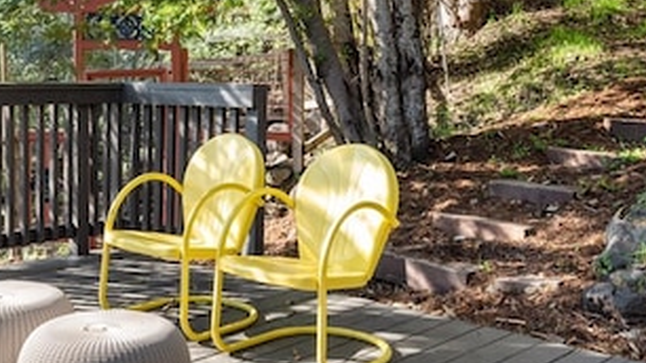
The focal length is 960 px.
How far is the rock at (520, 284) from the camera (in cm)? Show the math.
Edge pixels: (488, 286), (562, 284)
Actual size ≈ 33.6 cm
Apparent size = sqrt((562 - 488)^2 + (286 - 284)^2) = 74 px
Distance = focal length * actual size / apparent size = 960 * 33.6 / 74 = 435.9 cm
